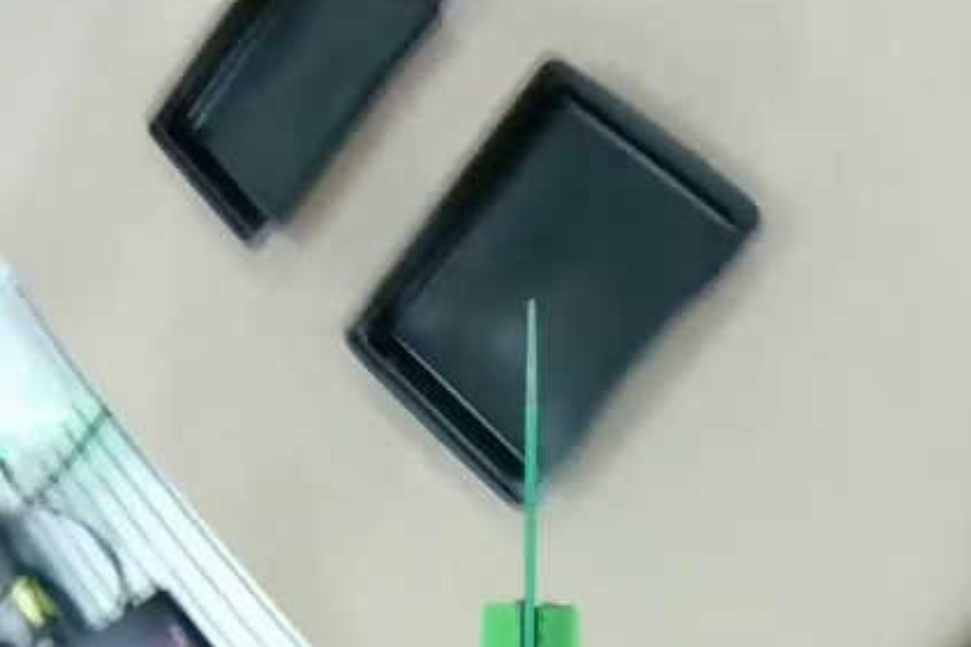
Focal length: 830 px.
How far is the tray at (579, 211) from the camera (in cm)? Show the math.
Actual size ≈ 19.0 cm
Opposite edges: (426, 421), (662, 131)
Apparent size = √((662 − 426)² + (421 − 131)²) = 374 px
Distance from the camera = focal length × actual size / apparent size = 830 × 19.0 / 374 = 42.2 cm
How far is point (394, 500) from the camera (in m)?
0.475
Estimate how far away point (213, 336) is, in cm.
51.8
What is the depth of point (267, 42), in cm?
48.7
